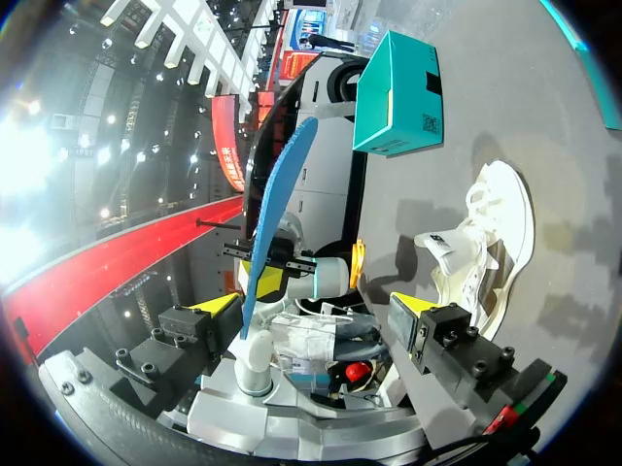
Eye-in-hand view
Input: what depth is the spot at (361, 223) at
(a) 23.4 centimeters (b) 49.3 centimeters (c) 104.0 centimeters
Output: c
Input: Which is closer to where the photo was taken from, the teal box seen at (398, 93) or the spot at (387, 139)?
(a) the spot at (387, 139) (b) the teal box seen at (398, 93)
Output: b
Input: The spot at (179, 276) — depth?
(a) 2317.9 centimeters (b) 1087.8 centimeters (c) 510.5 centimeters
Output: c
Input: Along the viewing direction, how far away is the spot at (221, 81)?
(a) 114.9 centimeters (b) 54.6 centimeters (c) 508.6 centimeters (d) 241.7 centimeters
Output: c
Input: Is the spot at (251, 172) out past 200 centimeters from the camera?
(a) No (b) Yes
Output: b
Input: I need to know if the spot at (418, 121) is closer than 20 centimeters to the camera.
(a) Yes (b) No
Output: b
